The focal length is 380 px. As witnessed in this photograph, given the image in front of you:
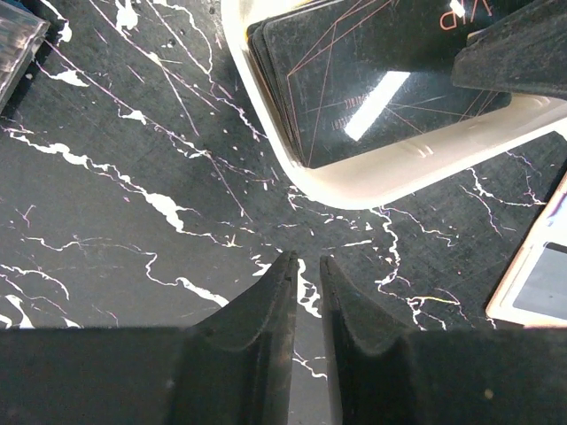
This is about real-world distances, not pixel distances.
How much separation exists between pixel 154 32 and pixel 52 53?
0.05 m

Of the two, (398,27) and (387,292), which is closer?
(398,27)

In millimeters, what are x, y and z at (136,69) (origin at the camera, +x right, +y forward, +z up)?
(-73, 197, 72)

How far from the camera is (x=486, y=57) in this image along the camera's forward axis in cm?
9.3

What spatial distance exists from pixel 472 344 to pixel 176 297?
0.24 metres

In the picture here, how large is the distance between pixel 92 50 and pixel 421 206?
20.0 centimetres

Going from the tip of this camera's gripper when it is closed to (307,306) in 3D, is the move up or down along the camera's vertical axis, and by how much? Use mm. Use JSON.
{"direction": "down", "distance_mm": 45}

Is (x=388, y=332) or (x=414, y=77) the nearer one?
(x=388, y=332)

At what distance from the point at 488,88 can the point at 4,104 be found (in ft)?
0.68

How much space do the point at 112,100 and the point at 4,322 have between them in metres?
0.16

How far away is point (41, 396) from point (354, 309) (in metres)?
0.07

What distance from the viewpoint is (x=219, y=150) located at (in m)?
0.21

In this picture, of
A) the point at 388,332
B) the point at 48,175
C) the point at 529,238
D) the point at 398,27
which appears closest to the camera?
the point at 388,332

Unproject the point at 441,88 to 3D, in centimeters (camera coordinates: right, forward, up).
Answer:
(6.0, 14.0, 4.7)

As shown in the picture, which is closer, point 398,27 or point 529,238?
point 398,27

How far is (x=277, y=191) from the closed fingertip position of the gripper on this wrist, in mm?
85

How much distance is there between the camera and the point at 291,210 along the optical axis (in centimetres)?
23.2

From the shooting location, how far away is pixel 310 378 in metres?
0.28

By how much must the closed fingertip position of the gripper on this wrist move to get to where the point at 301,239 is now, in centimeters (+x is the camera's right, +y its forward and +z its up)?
(0.3, 9.1, 0.2)

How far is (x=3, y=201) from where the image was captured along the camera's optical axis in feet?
0.71

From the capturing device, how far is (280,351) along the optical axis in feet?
0.28

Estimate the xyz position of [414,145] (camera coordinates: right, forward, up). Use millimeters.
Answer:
(53, 150, 27)

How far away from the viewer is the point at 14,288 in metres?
0.24

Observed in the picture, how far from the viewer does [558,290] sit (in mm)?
260

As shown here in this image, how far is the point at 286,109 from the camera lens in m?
0.14

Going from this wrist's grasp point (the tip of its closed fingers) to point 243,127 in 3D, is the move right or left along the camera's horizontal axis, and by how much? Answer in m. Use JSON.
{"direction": "left", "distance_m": 0.030}

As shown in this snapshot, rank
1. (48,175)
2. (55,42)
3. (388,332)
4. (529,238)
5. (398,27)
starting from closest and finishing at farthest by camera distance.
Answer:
(388,332), (398,27), (55,42), (48,175), (529,238)
